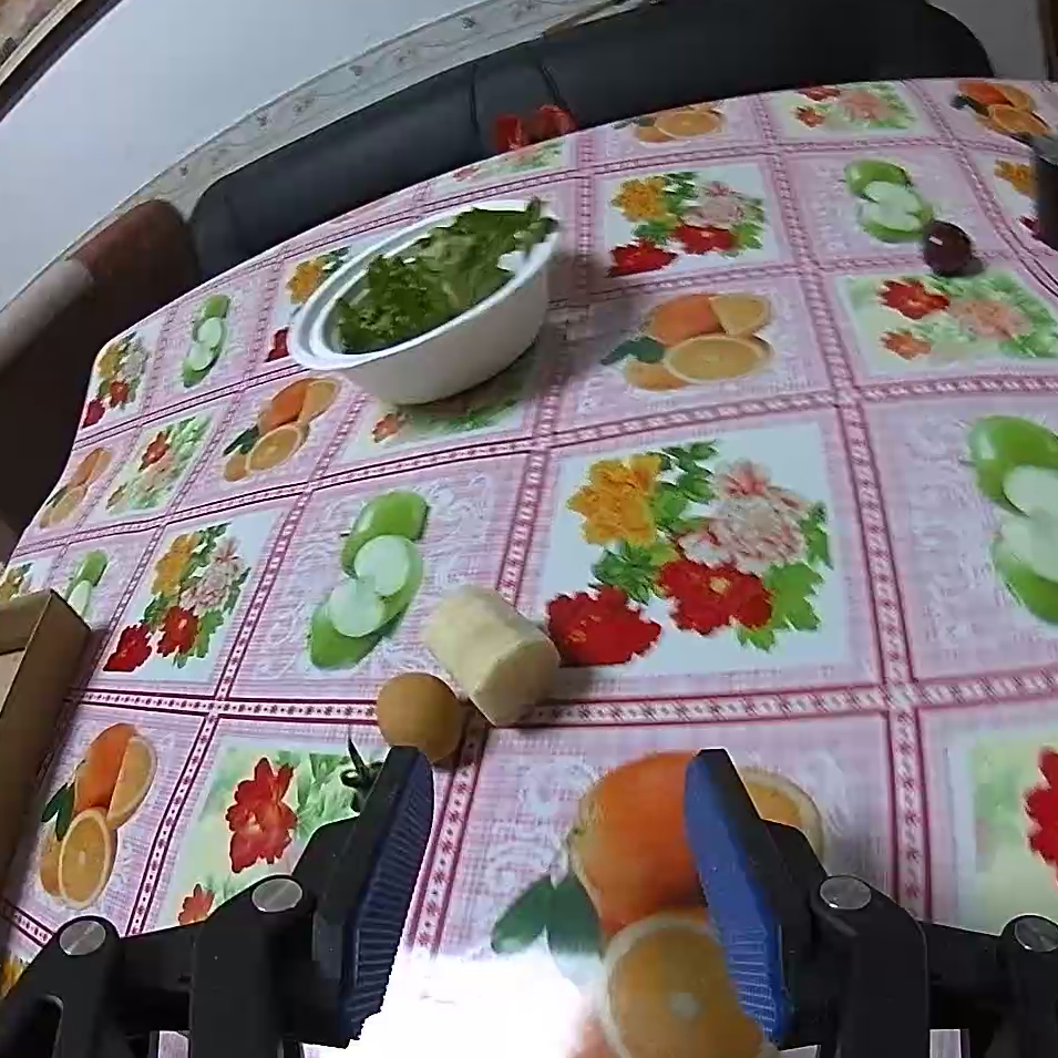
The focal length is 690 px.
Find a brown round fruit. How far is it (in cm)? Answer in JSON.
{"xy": [423, 721], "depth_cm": 19.2}
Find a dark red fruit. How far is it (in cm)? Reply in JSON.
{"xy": [946, 248], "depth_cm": 25.9}
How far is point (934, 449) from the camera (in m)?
0.207
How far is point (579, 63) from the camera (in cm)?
104.1
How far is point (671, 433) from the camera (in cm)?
25.5
